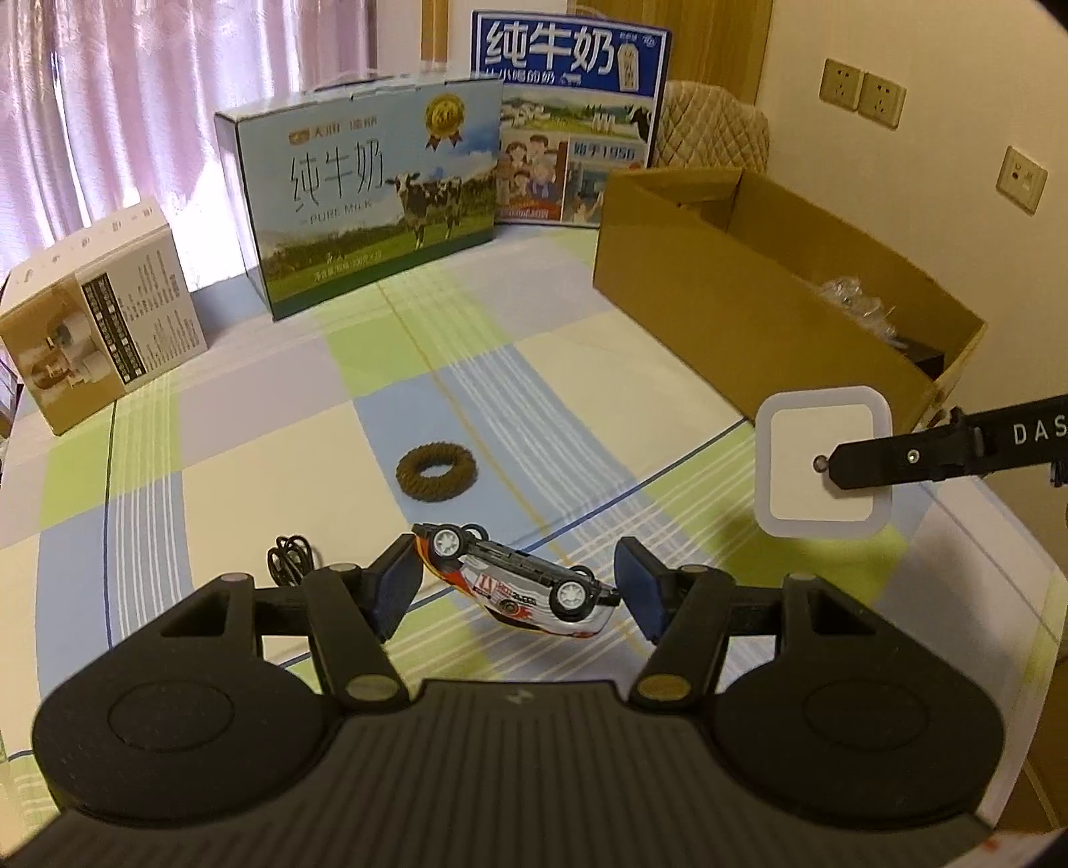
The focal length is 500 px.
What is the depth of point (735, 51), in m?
0.665
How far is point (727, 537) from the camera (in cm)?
30.1
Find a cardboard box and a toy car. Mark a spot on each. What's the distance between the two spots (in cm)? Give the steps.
Cardboard box: at (98, 314), depth ≈ 29.3 cm
Toy car: at (520, 589), depth ≈ 13.3 cm
Offset across the image ≈ 37.4 cm
Depth offset = 29.3 − 13.3 = 16.0 cm
Distance = √(offset across the image² + depth offset²) = √(37.4² + 16.0²) = 40.7 cm
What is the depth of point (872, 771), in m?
0.036
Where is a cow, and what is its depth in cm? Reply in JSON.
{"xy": [413, 197], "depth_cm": 45.4}
